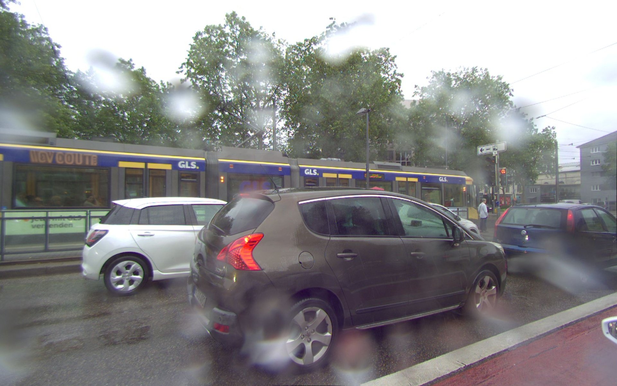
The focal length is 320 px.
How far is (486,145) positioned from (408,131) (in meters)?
29.2

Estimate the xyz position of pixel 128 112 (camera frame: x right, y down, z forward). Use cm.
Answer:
(-2564, -1113, 4441)

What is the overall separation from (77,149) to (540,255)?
12046 mm

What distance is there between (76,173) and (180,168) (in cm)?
288

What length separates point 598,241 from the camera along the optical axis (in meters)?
5.89

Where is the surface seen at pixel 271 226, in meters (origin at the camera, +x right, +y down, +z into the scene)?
(-0.33, 0.25, 2.69)

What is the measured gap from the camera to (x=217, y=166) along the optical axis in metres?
11.5

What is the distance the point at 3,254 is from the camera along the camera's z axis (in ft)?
21.8

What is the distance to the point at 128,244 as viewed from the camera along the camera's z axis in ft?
15.8

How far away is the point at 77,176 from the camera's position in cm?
947

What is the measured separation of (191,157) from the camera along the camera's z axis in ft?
36.5

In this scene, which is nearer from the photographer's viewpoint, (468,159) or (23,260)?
(23,260)

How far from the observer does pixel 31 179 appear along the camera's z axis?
881 cm

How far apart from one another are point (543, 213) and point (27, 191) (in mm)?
12631

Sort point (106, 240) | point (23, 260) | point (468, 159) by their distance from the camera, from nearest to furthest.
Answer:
point (106, 240)
point (23, 260)
point (468, 159)

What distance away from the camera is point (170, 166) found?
10.7 meters

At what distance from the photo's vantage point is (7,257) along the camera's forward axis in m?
6.48

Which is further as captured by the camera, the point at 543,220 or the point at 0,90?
the point at 0,90

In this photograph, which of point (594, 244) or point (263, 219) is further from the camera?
point (594, 244)

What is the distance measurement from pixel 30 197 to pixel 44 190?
0.36 m

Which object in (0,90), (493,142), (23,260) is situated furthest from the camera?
(0,90)

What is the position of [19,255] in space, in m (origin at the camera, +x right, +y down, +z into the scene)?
(-6.08, 1.20, 6.60)

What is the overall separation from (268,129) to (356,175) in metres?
28.6
